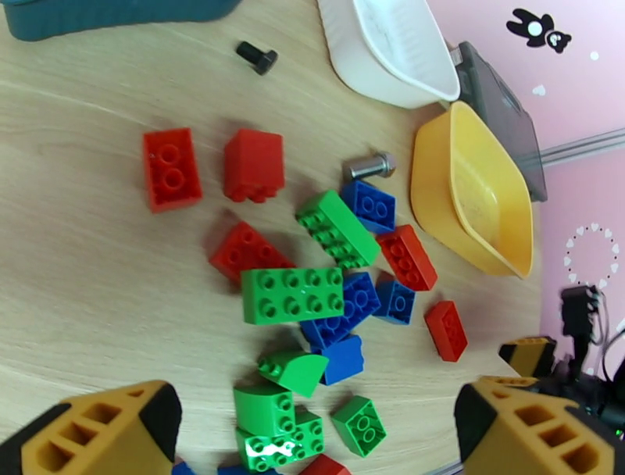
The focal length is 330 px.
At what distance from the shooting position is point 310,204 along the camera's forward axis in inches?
9.61

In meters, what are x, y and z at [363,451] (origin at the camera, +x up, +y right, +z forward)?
(-0.178, 0.042, 0.238)

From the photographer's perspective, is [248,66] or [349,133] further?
[349,133]

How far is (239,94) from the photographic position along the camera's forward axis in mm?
235

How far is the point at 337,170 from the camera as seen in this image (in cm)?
28.2

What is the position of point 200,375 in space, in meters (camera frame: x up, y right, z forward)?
(-0.086, -0.075, 0.193)

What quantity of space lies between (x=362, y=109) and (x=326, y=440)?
31.3 centimetres

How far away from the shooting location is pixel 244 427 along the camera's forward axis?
196mm

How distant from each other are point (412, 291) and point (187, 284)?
0.626 ft

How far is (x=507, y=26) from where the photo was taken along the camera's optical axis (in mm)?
406

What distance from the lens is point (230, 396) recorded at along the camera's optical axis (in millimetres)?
202

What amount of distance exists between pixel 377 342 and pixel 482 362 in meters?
0.23

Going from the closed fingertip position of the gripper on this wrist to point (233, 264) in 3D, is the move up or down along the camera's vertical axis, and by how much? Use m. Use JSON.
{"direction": "up", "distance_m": 0.036}

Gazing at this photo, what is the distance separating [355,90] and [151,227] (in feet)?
0.76

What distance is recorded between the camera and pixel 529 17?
36.4 centimetres

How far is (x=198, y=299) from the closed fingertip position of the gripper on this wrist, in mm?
136

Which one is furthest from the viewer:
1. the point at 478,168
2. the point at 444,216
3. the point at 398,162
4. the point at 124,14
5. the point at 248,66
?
the point at 478,168

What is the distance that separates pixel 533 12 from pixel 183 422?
0.73 meters

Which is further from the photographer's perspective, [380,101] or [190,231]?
[380,101]

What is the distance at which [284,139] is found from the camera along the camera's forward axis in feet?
0.83

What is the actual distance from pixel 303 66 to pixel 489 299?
15.37 inches

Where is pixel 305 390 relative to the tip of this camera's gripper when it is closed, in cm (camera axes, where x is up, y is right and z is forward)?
(-4.7, -0.9, 11.1)

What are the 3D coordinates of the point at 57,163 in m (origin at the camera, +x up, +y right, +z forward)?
(0.051, -0.164, 0.152)

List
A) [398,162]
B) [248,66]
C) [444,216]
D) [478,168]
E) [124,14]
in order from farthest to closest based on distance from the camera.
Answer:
[478,168]
[398,162]
[444,216]
[248,66]
[124,14]

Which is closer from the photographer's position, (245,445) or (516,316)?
(245,445)

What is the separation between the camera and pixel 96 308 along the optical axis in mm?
161

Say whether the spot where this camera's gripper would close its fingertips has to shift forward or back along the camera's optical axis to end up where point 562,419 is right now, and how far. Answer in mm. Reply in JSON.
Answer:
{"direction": "back", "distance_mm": 34}
